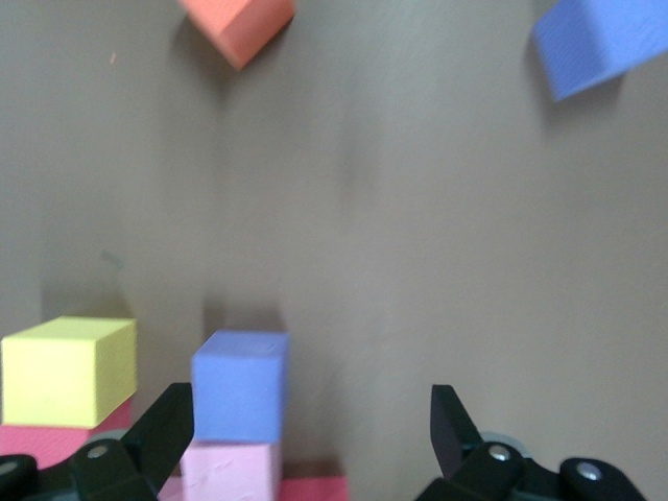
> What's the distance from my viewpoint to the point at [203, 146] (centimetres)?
31.6 centimeters
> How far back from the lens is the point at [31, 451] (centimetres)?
26.7 centimeters
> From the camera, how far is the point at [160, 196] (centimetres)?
31.9 centimeters
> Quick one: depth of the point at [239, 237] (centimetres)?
32.3 centimeters
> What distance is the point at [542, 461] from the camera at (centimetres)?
34.4 centimeters
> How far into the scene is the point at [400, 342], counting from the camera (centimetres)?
33.3 centimeters
